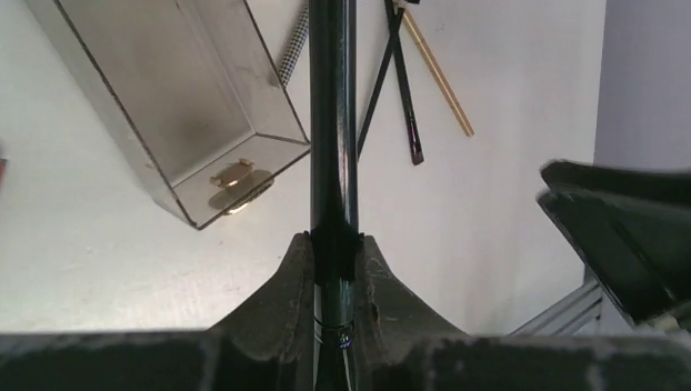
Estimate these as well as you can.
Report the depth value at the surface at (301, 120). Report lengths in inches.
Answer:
13.3 in.
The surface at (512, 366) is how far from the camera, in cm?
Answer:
3.3 cm.
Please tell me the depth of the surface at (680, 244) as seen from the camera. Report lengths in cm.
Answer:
23.1 cm.
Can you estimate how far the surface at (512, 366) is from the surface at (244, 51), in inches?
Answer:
11.7 in.
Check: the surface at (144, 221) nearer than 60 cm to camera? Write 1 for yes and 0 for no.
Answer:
1
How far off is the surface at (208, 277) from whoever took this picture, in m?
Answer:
0.314 m.
